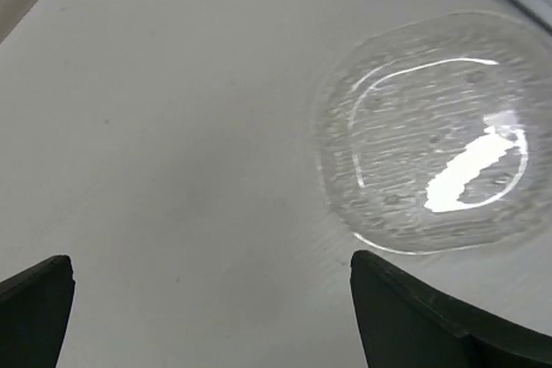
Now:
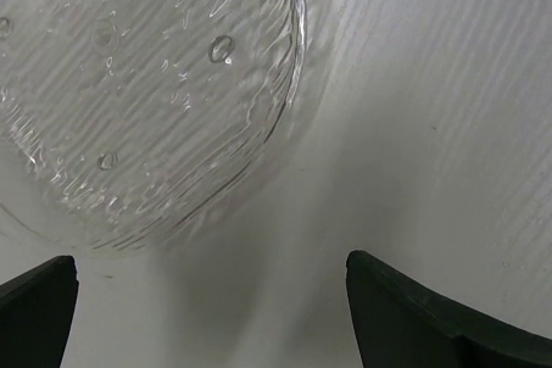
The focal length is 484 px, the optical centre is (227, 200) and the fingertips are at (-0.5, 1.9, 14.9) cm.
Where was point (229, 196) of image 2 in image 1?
[464, 251]
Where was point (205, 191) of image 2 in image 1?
[449, 242]
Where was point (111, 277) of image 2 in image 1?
[344, 265]
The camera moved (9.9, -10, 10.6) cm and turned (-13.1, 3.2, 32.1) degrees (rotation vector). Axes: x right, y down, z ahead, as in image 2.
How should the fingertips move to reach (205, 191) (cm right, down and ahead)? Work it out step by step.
Match in image 1: (449, 242)
Lens distortion: small
With the camera's turn undone = (449, 242) rotated by (13.1, -3.2, -32.1) degrees = (383, 18)
Disparity in x = 383 − 205 = 178 px
Pixels from centre = 383 − 227 = 156 px
Depth = (focal length × move right − pixels from centre × move ahead) ÷ disparity = (484 × 9.9 − 156 × 10.6) ÷ 178 = (4791.6 − 1653.6) ÷ 178 = 3138 ÷ 178 = 17.6 cm
Right of the camera = (x − centre x) × depth ÷ focal length = (205 − 227) × 17.6 ÷ 484 = -0.8 cm
Down from the camera = (y − centre y) × depth ÷ focal length = (191 − 200) × 17.6 ÷ 484 = -0.3 cm
Offset = (right, down, depth) − fingertips = (-0.8, -0.3, 17.6) − (-0.5, 1.9, 14.9) = (-0.3, -2.2, 2.7) cm
If I closed now, would that point be between the fingertips? no
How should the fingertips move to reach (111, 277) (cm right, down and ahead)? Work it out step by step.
Match in image 1: (344, 265)
Lens distortion: small
With the camera's turn undone = (344, 265) rotated by (13.1, -3.2, -32.1) degrees = (304, 95)
Disparity in x = 304 − 111 = 193 px
Pixels from centre = 304 − 227 = 77 px
Depth = (focal length × move right − pixels from centre × move ahead) ÷ disparity = (484 × 9.9 − 77 × 10.6) ÷ 193 = (4791.6 − 816.2) ÷ 193 = 3975.4 ÷ 193 = 20.6 cm
Right of the camera = (x − centre x) × depth ÷ focal length = (111 − 227) × 20.6 ÷ 484 = -4.9 cm
Down from the camera = (y − centre y) × depth ÷ focal length = (277 − 200) × 20.6 ÷ 484 = 3.3 cm
Offset = (right, down, depth) − fingertips = (-4.9, 3.3, 20.6) − (-0.5, 1.9, 14.9) = (-4.4, 1.4, 5.7) cm
If I closed now, would that point be between the fingertips? no
